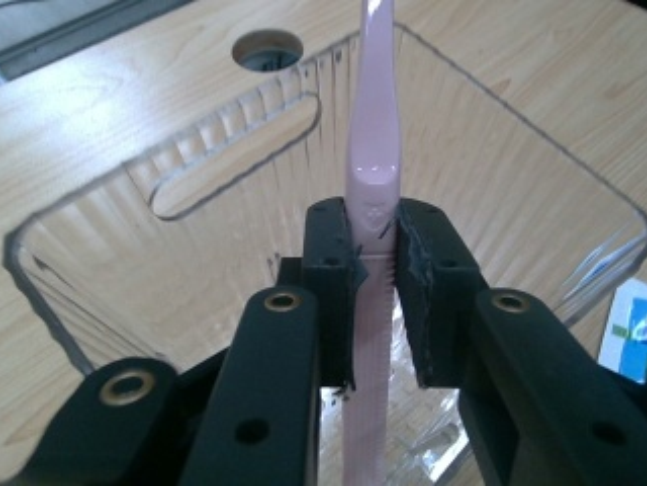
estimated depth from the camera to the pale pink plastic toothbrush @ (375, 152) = 9.1 centimetres.
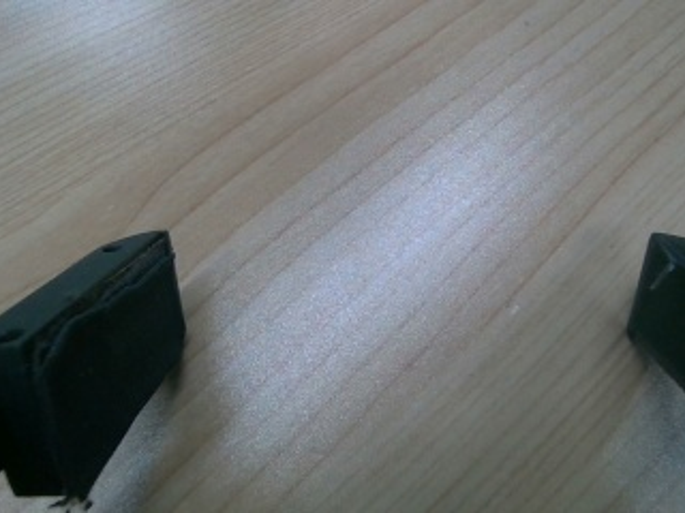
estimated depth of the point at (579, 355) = 9.4 centimetres.
